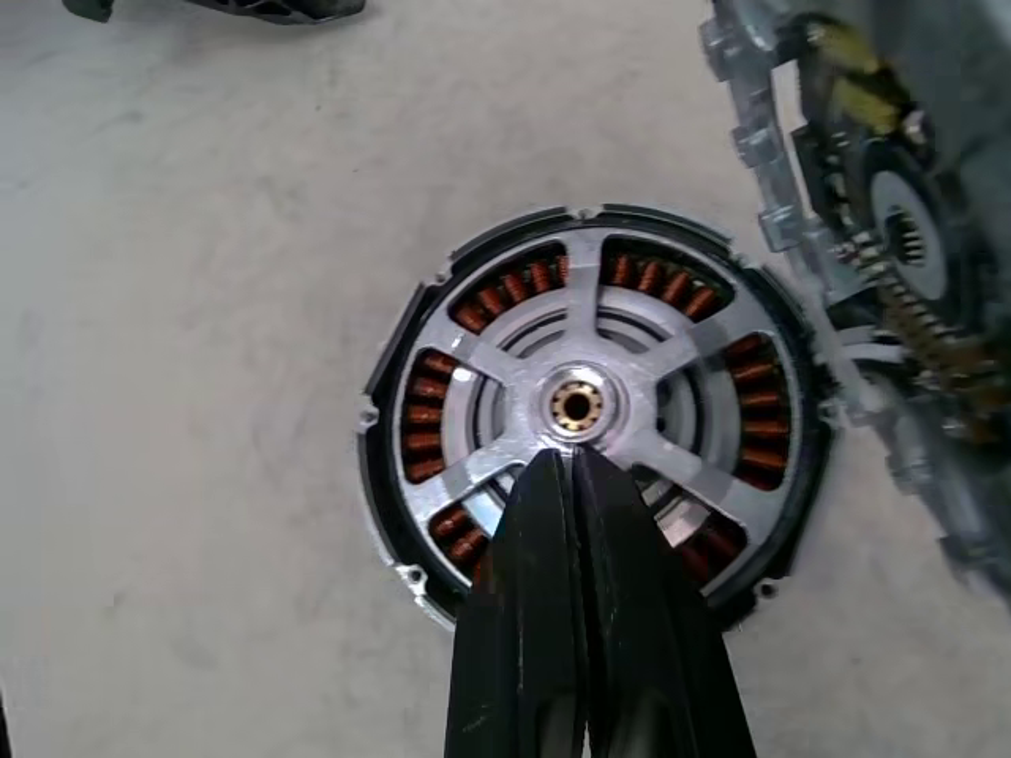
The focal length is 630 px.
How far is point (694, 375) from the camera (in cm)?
11.9
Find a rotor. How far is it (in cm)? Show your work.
Location: (590, 401)
Edge pixels: (371, 418), (816, 403)
Size in the image = sqrt((816 - 371)**2 + (418 - 403)**2) = 445 px
Real size ~ 8.4 cm
Depth = focal length * real size / size in the image = 630 * 8.4 / 445 = 11.9 cm
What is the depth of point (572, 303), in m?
0.121
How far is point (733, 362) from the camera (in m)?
0.116
